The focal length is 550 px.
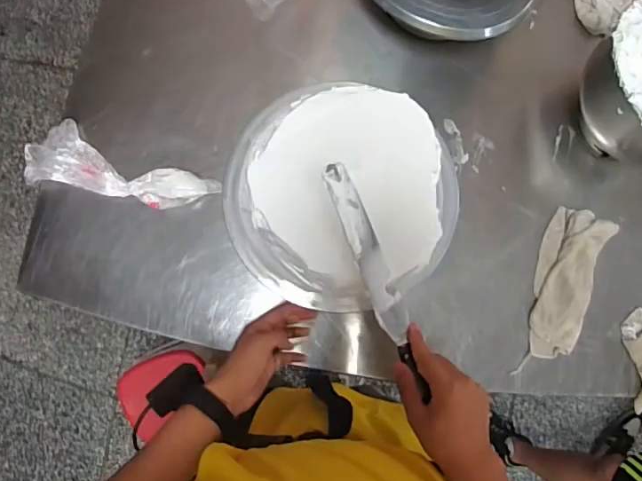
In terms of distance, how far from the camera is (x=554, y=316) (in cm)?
76.2

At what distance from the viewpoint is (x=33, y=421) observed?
1422mm

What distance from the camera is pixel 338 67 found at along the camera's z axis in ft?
2.685

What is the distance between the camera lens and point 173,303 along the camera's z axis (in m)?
0.762

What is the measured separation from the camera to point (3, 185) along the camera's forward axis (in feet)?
4.933

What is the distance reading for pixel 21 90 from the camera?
1.536m

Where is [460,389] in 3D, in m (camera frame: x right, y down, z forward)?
(0.133, 0.148, 0.505)

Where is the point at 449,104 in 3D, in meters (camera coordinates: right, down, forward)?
(0.206, -0.211, 0.831)

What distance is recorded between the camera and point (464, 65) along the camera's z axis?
85.3cm

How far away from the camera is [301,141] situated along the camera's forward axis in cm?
56.6

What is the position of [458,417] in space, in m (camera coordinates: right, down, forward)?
(0.130, 0.174, 0.496)

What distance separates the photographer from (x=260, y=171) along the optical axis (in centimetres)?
57.2
